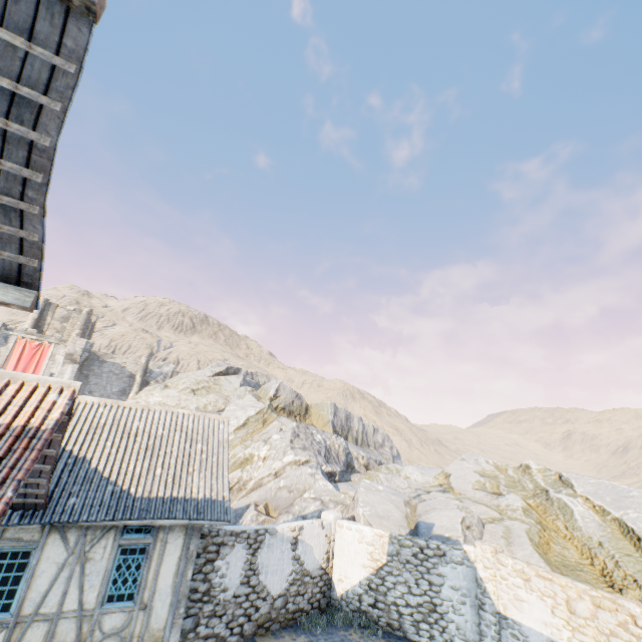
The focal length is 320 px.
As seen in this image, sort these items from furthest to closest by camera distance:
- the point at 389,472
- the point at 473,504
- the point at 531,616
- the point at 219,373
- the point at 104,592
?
the point at 219,373
the point at 389,472
the point at 473,504
the point at 531,616
the point at 104,592

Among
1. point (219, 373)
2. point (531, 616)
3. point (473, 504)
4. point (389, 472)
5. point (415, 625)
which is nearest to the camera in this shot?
point (531, 616)

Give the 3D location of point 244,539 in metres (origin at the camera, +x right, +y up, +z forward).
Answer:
(-2.50, -7.12, 10.48)

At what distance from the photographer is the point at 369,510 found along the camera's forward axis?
1523 cm

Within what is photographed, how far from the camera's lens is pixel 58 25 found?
3.54 m

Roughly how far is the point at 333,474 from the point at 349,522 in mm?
11551

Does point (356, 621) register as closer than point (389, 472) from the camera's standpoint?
Yes

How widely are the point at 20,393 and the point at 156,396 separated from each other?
37.1m

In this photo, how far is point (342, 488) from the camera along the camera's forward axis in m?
22.1

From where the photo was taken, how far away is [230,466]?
24.2m

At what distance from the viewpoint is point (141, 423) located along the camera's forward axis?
10688 mm

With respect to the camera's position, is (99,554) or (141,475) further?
(141,475)

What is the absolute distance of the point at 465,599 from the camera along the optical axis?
35.4 ft

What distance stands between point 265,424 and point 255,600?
74.2ft

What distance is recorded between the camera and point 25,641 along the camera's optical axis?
7137 mm

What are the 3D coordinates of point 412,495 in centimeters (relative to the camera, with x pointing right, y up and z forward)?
(562, -1066, 1966)

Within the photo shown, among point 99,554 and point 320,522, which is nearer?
point 99,554

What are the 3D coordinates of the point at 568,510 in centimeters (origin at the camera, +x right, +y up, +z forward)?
(1089, -833, 1414)

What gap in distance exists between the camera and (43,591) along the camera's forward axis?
24.5 feet

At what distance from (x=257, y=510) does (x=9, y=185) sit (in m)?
19.0

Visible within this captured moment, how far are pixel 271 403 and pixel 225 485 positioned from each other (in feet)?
78.9

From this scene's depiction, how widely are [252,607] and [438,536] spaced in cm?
730

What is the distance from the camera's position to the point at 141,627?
8133mm
